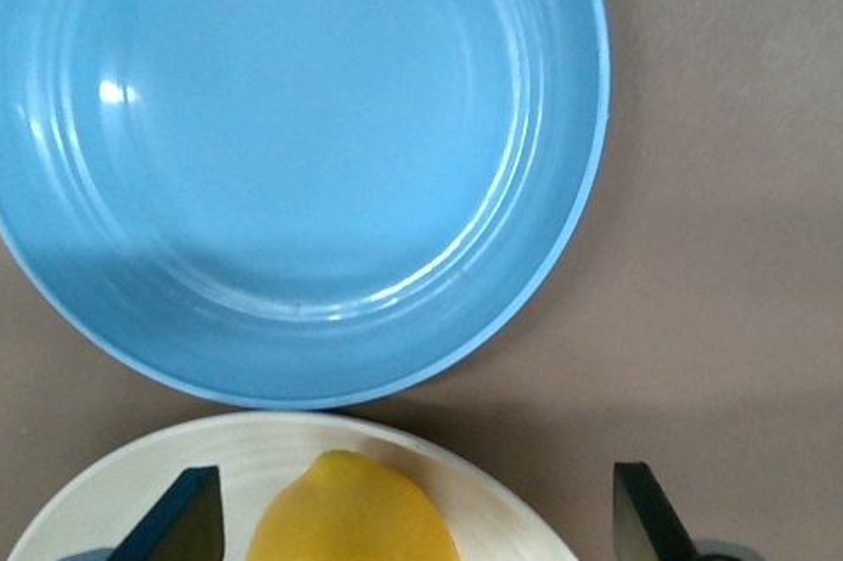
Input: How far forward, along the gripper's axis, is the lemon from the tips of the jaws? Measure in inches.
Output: 0.5 in
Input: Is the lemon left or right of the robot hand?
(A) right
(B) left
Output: B
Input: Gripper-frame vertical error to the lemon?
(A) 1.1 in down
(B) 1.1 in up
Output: A
